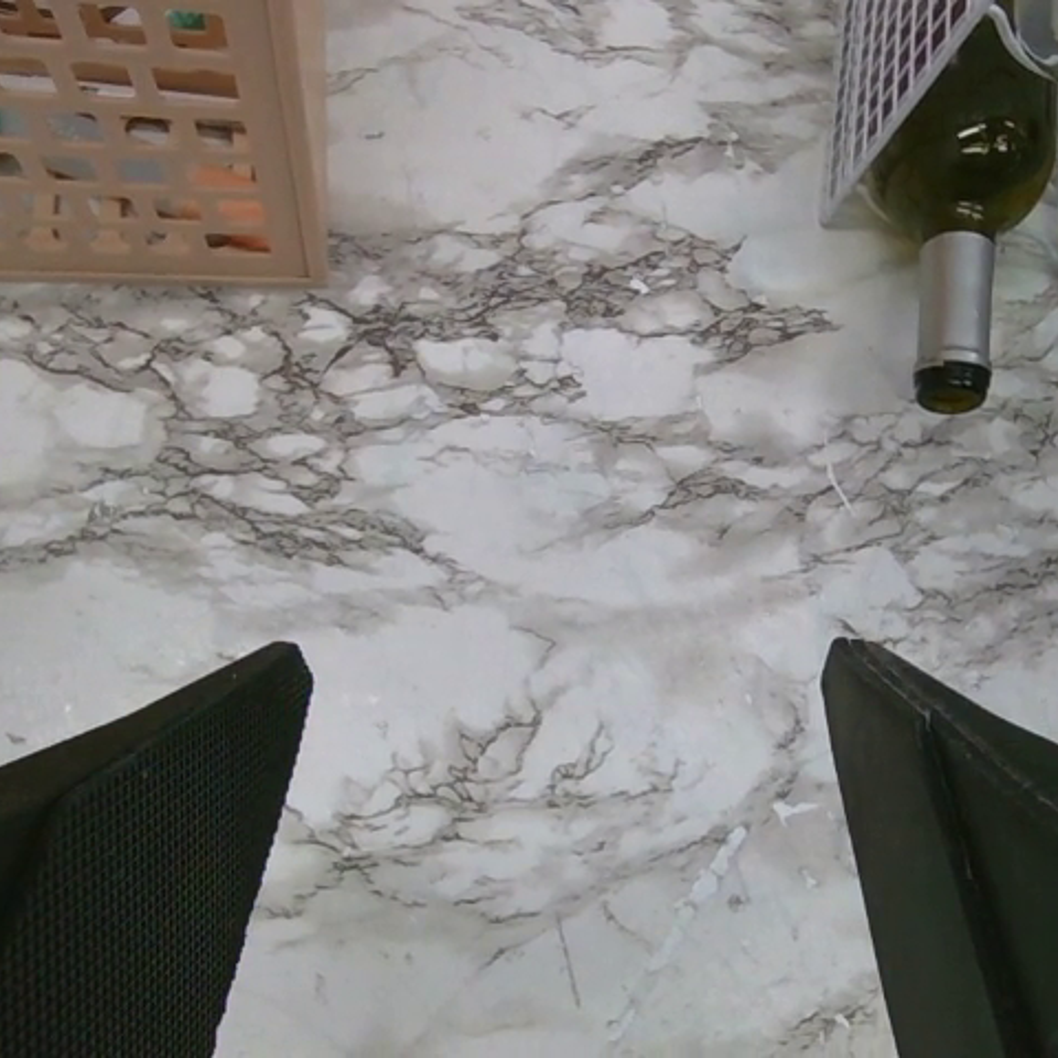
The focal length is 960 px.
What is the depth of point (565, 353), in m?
0.392
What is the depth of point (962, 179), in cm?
38.2
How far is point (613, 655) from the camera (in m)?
0.364
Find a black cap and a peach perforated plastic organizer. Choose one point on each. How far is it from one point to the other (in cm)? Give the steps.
Black cap: at (948, 384), depth ~ 36.4 cm
Peach perforated plastic organizer: at (20, 137), depth ~ 28.3 cm
Gap in the image plane ~ 31.2 cm
Depth gap = 36.4 - 28.3 = 8.1 cm
Distance = sqrt(gap in the image plane**2 + depth gap**2) = sqrt(31.2**2 + 8.1**2) = 32.2 cm
